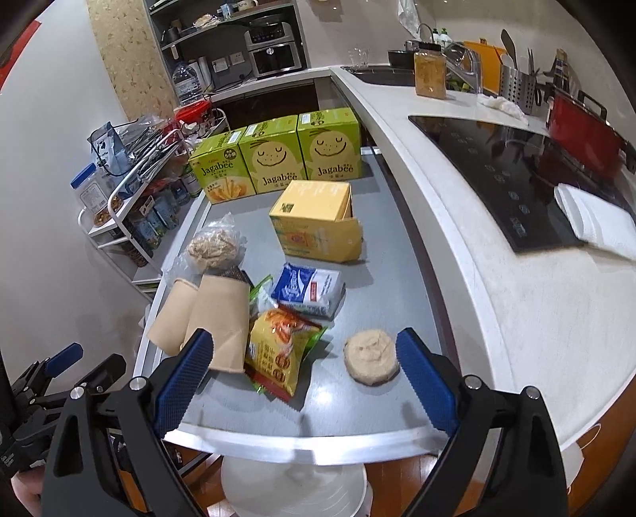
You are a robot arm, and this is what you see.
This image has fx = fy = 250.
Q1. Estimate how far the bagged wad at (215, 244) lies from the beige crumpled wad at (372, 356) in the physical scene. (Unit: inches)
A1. 9.5 in.

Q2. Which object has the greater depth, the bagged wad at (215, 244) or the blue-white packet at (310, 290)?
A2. The bagged wad.

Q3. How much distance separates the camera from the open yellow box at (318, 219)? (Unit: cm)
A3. 26.7 cm.

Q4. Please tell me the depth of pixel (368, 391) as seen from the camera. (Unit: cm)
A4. 21.3 cm.

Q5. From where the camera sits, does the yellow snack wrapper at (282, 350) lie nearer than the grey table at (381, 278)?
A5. Yes.

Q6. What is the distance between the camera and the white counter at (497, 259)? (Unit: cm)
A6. 13.9 cm.

